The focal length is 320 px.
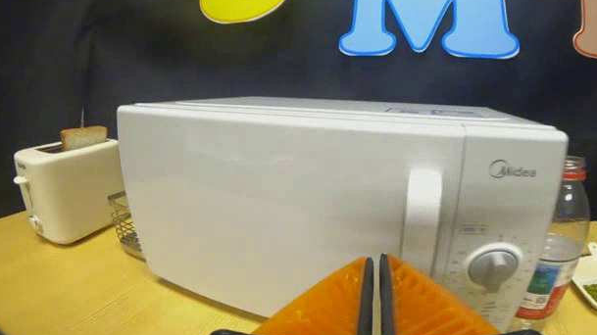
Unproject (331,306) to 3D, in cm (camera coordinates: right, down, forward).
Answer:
(0.9, 5.7, 10.6)

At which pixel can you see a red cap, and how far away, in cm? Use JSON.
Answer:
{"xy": [574, 175], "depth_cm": 17.9}

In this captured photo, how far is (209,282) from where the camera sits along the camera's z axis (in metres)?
0.303

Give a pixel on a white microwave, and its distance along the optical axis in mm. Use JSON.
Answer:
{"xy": [293, 199], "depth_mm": 223}

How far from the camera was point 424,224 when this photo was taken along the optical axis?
0.568 feet

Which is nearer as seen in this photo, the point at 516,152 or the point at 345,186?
the point at 516,152

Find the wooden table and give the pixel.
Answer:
(69,316)

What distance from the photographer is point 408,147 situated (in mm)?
183

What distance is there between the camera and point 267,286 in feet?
0.878

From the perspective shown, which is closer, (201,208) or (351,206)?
(351,206)

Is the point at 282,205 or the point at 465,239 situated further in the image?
the point at 282,205

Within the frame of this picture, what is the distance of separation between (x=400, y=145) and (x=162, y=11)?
32.99 inches

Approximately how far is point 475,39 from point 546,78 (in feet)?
0.520

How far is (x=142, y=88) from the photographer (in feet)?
2.602

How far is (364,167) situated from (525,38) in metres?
0.494

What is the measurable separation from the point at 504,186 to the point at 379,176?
0.261 ft

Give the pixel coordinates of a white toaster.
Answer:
[69, 187]

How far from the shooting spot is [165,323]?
29.0 cm

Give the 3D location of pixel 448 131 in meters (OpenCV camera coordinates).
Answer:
(0.087, -0.023, 0.172)

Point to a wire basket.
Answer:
(127,223)

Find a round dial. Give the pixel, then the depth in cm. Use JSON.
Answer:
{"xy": [495, 266], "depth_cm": 18.2}

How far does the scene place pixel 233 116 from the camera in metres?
0.224

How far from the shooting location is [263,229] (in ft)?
0.799
